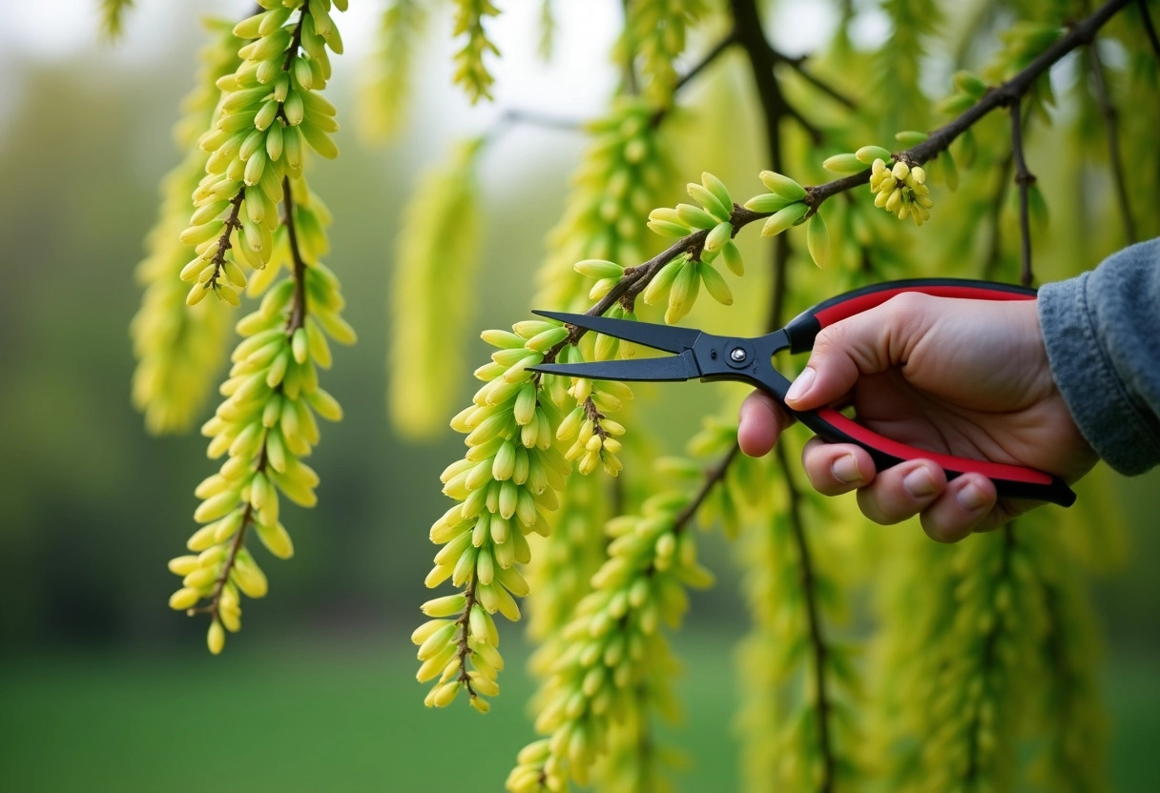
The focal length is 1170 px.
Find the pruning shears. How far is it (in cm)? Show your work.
Position in the image: (800, 338)
Endpoints: (536, 311), (1074, 497)
Span in pixels = sqrt((1074 - 536)^2 + (497 - 311)^2) = 569 px
Real span ≈ 19.5 cm
Depth = focal length * real span / span in pixels = 1170 * 19.5 / 569 = 40.1 cm
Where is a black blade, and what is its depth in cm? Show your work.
Position in the image: (629, 368)
Endpoints: (530, 370), (699, 370)
Span in pixels = 699 - 530 = 169 px
Real span ≈ 5.5 cm
Depth = focal length * real span / span in pixels = 1170 * 5.5 / 169 = 38.1 cm
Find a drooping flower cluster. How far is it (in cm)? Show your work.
Position in the image: (263, 430)
Endpoints: (211, 649), (316, 201)
Span in pixels = sqrt((316 - 211)^2 + (649 - 201)^2) = 460 px
Real span ≈ 15.9 cm
Depth = focal length * real span / span in pixels = 1170 * 15.9 / 460 = 40.4 cm
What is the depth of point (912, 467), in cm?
38.9
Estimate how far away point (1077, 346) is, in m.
0.39
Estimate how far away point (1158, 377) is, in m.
0.37
